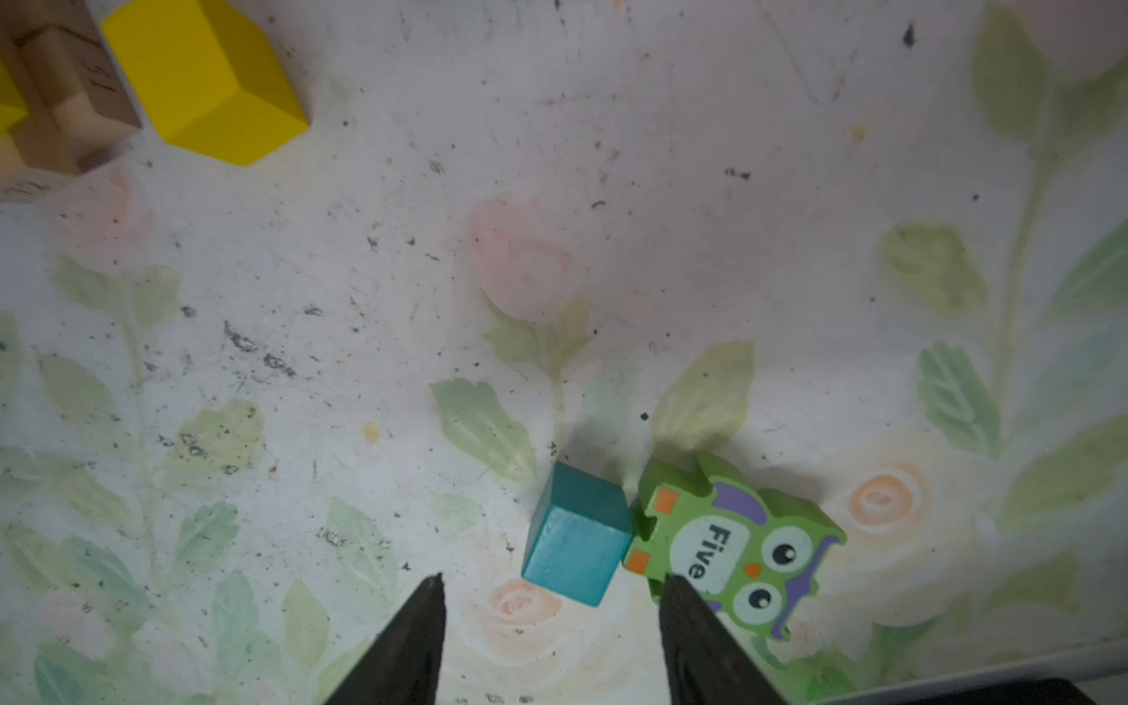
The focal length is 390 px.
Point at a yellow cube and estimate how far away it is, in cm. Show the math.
Pixel: (197, 60)
Edge pixels: (145, 108), (266, 38)
Apparent span = √((266 − 145)² + (108 − 38)²) = 140 px
Real span ≈ 4.1 cm
Distance from the camera = focal length × real span / apparent span = 390 × 4.1 / 140 = 11.4 cm
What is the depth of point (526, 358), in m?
0.150
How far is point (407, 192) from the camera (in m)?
0.139
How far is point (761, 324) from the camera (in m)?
0.142
